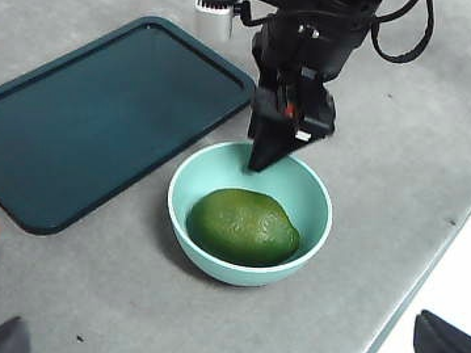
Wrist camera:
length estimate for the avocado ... 3 inches
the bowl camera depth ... 17 inches
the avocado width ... 2 inches
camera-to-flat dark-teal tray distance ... 21 inches
